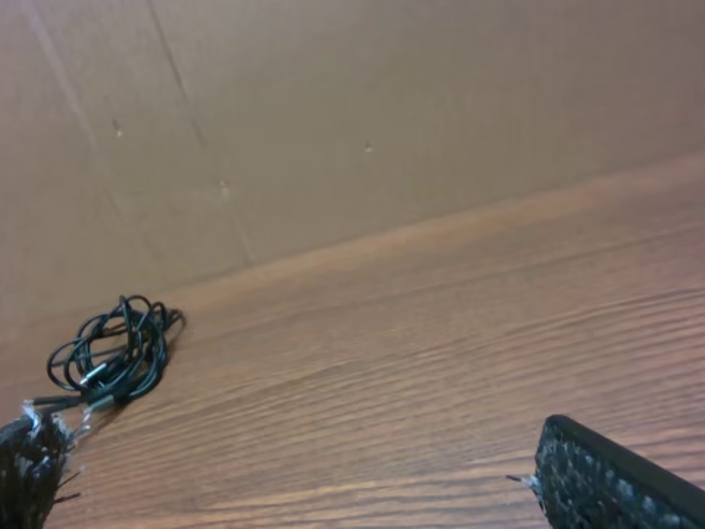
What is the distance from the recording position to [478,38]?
54.0 cm

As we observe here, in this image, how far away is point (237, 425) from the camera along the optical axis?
14.85 inches

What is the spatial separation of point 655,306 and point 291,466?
0.295m

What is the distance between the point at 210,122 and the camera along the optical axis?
22.33 inches

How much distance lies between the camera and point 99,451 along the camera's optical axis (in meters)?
0.389

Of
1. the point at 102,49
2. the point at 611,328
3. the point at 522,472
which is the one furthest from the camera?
the point at 102,49

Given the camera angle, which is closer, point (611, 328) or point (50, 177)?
point (611, 328)

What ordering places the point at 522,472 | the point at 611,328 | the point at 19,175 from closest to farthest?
the point at 522,472, the point at 611,328, the point at 19,175

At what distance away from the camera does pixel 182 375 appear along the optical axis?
18.04 inches

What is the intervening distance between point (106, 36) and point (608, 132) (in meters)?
0.598

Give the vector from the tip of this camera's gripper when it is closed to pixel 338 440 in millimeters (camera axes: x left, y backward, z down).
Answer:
(1, -244, 90)

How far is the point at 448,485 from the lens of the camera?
28.8 cm

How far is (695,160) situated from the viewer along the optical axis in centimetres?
57.4

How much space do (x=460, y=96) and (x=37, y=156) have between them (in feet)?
1.747

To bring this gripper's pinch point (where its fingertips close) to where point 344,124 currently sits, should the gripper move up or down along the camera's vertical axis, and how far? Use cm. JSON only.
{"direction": "up", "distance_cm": 20.3}

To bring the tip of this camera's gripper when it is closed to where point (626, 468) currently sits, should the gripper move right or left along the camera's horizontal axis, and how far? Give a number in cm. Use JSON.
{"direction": "right", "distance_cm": 5.0}

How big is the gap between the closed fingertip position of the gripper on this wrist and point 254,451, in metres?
0.280

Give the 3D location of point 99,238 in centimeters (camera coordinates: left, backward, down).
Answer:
(35.0, -62.7, -3.5)

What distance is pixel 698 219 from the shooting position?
1.539ft

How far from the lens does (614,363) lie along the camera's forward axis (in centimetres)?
33.9

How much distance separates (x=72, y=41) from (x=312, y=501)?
0.552m

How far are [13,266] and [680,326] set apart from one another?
77.2 cm

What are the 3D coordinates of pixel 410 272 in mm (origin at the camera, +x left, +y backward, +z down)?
(-61, -519, 9)

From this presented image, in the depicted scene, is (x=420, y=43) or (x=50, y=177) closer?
(x=420, y=43)

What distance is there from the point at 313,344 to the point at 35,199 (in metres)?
0.446

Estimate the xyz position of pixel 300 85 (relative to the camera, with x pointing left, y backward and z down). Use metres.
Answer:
(0.062, -0.553, -0.209)
